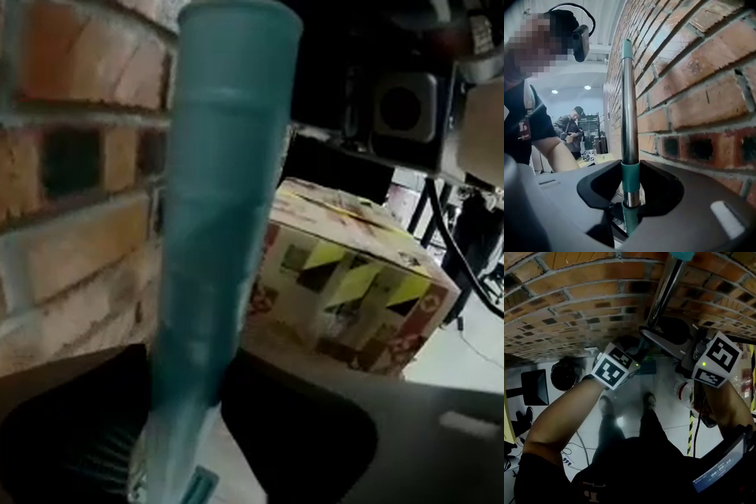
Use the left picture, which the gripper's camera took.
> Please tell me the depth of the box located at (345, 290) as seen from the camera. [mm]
477 mm, roughly.
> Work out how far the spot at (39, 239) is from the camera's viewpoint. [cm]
Roughly 10.9 cm.
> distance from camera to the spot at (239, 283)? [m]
Roughly 0.074 m from the viewpoint.
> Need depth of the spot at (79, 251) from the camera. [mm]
It's about 143 mm away.
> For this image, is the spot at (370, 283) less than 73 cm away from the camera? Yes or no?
Yes
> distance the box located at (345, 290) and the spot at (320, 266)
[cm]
~6.4 cm
